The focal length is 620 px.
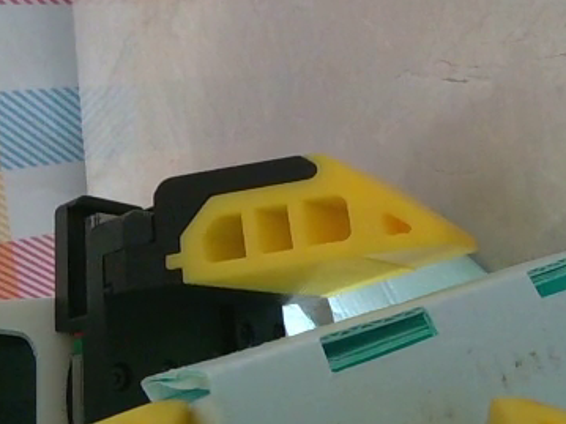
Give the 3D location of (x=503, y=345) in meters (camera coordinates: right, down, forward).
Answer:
(0.039, 0.024, 0.107)

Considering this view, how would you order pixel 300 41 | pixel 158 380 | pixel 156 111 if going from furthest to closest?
1. pixel 156 111
2. pixel 300 41
3. pixel 158 380

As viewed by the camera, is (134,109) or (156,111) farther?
(134,109)

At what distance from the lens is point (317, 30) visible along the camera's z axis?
22.8cm

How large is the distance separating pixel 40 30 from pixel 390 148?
21.78 inches

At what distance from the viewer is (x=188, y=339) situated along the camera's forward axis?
167 mm

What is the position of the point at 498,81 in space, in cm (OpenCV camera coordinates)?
(5.6, -3.4, 15.6)

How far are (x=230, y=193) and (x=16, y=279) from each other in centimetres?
68.7

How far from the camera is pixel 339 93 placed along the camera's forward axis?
0.22 meters

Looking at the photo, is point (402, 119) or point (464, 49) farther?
point (402, 119)

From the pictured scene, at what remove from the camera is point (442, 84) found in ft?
0.57

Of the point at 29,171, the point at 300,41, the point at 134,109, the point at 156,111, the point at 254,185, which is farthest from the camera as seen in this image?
the point at 29,171

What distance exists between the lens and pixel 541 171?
149 mm

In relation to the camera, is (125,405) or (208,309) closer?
(125,405)

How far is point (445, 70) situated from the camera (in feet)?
0.57

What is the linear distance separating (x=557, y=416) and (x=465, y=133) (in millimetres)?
104

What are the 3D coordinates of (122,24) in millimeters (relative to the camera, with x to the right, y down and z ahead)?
(-116, -136, 456)

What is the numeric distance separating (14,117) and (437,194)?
598mm

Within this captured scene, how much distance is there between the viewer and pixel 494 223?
166 mm

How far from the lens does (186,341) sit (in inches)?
6.56

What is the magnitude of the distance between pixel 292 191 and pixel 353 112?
0.09 meters

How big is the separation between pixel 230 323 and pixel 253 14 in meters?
0.15

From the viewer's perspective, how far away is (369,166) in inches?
8.42
